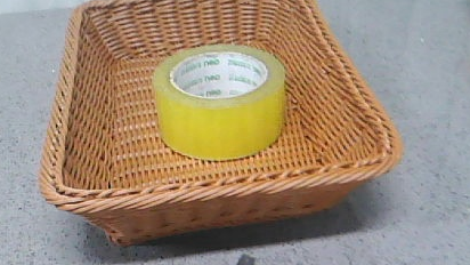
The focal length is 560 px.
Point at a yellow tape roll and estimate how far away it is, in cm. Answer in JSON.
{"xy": [218, 113], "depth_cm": 42.7}
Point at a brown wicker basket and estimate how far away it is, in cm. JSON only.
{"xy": [108, 170], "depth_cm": 46.0}
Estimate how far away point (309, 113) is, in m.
0.490
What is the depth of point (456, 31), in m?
0.645
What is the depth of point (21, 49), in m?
0.671
